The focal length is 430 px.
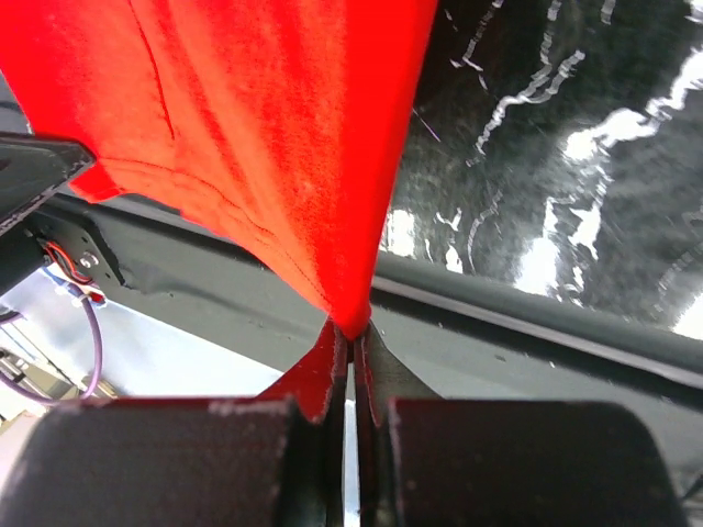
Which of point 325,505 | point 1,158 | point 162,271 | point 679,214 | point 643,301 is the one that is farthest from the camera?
point 162,271

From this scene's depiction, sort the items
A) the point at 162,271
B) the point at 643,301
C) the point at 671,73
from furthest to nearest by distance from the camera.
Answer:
the point at 162,271, the point at 643,301, the point at 671,73

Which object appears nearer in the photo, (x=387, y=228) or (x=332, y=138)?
(x=332, y=138)

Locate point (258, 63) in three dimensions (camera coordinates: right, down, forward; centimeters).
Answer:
(-3.5, -7.4, 15.5)

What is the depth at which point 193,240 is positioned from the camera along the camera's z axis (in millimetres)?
283

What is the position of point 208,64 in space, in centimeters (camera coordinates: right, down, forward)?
(-5.8, -8.0, 16.7)

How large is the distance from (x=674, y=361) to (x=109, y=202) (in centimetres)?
34.9

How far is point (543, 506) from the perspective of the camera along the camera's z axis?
29mm

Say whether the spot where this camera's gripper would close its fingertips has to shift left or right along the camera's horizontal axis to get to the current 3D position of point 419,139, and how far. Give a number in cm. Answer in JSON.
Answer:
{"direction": "right", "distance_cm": 2.6}

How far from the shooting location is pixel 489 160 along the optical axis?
155mm

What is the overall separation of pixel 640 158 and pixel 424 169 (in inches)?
2.84

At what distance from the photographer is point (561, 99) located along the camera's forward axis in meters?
0.131

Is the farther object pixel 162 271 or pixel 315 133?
pixel 162 271

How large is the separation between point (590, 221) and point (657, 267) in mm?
30

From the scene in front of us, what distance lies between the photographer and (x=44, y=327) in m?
0.613

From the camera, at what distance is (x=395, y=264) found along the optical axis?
21.4 cm

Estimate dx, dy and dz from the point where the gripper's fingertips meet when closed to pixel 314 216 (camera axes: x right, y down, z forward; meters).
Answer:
(-0.015, -0.040, 0.027)

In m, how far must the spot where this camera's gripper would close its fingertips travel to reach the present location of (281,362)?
0.205

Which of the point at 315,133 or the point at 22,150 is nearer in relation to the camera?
the point at 315,133

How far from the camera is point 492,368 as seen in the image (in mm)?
232

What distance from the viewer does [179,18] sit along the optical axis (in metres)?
0.161

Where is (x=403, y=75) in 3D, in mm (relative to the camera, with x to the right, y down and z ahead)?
(15, -62, 137)

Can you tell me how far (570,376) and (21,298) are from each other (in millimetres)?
651

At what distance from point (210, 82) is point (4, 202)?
135mm

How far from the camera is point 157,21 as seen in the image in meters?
0.170

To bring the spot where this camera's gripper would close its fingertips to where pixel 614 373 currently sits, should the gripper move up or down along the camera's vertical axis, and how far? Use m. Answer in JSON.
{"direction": "down", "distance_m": 0.031}

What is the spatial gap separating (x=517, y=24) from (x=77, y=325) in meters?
0.587
